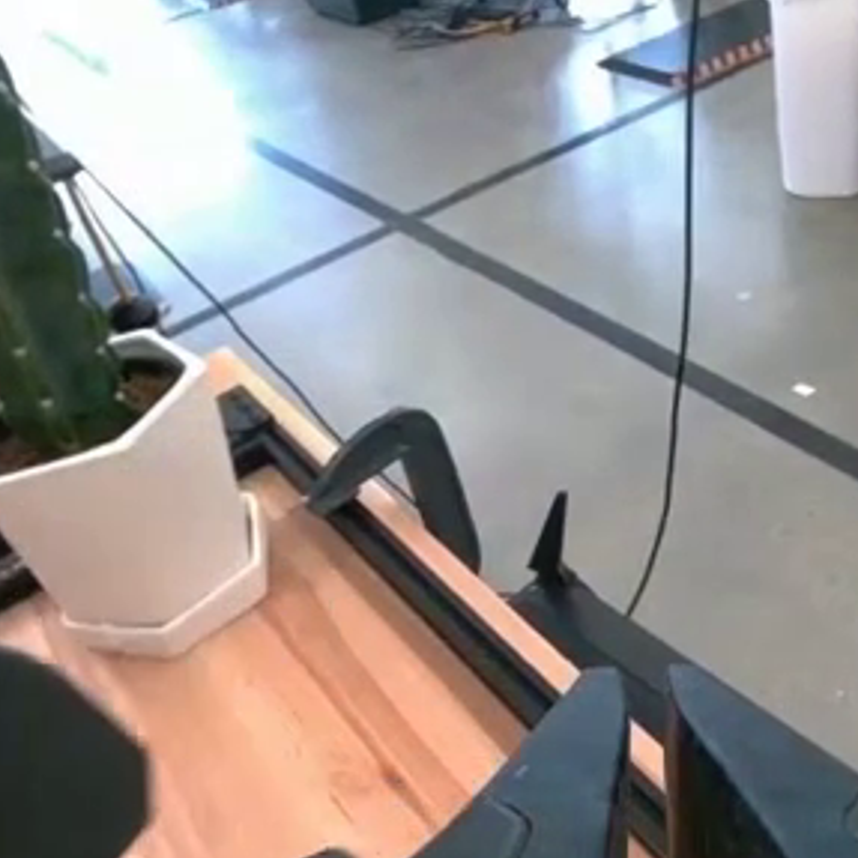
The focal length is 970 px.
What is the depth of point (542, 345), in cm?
238.6
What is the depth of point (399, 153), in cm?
346.8
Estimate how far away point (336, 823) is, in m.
0.462
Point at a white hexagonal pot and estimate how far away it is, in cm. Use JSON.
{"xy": [127, 518], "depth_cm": 49.7}
